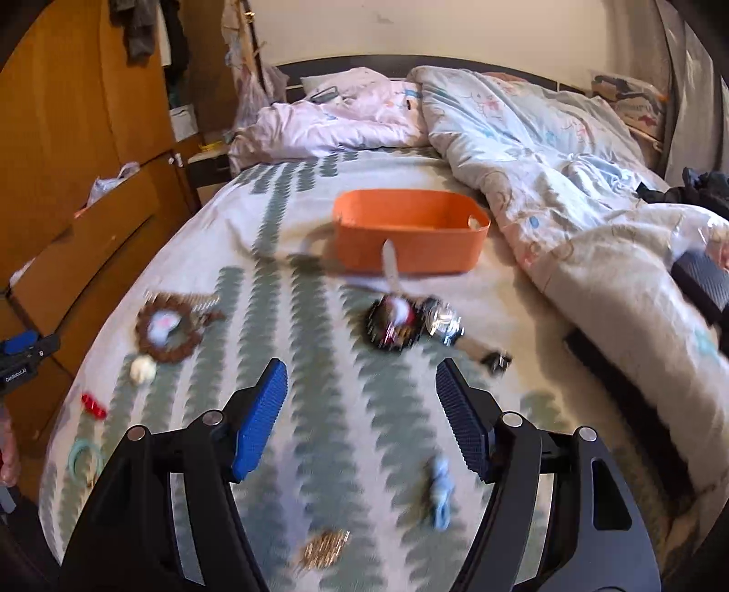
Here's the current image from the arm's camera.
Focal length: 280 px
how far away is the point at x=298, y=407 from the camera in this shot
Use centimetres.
22.4 cm.
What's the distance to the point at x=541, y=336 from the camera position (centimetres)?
26.6 cm.
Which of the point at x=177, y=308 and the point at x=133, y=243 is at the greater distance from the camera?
The point at x=133, y=243.
